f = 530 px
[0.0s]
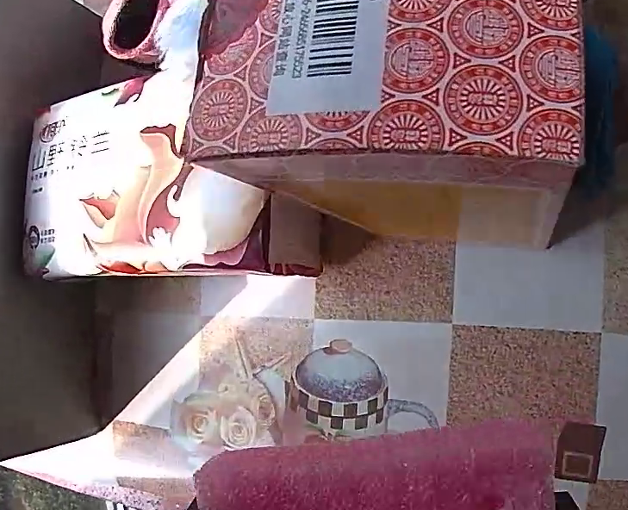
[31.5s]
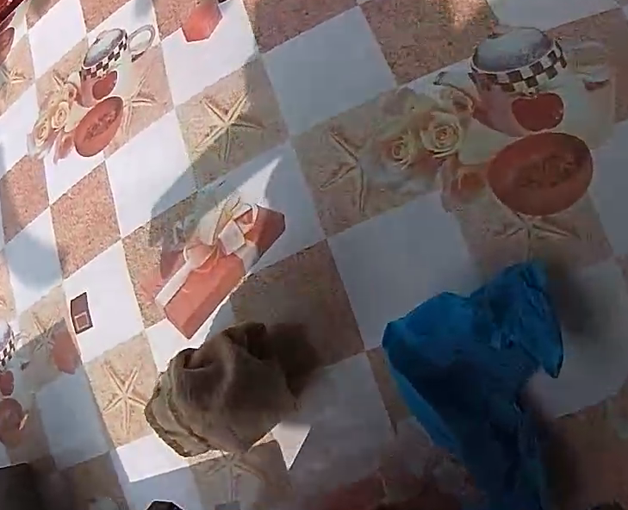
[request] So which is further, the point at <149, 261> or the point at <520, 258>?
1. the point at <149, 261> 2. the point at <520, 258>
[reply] 1
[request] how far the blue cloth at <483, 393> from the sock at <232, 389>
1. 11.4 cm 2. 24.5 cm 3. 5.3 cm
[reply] 1
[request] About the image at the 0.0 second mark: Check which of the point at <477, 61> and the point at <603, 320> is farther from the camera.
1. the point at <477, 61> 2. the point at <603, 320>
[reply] 2
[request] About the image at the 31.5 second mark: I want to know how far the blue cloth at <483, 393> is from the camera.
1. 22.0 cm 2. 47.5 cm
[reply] 1
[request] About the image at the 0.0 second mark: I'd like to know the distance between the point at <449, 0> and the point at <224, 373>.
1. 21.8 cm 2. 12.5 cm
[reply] 1
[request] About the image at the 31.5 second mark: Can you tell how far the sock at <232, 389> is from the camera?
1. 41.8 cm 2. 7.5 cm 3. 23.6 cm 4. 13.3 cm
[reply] 3
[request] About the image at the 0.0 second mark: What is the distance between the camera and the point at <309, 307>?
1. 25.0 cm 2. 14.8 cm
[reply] 1
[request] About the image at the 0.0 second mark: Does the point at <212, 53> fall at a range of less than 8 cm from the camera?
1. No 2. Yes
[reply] 1
